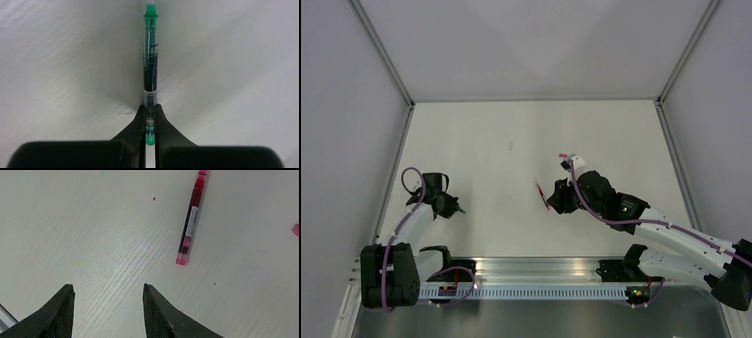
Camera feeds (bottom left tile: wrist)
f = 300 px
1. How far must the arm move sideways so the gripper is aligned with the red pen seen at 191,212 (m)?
right by 0.081 m
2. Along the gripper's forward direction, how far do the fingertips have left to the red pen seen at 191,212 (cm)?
~13.6 cm
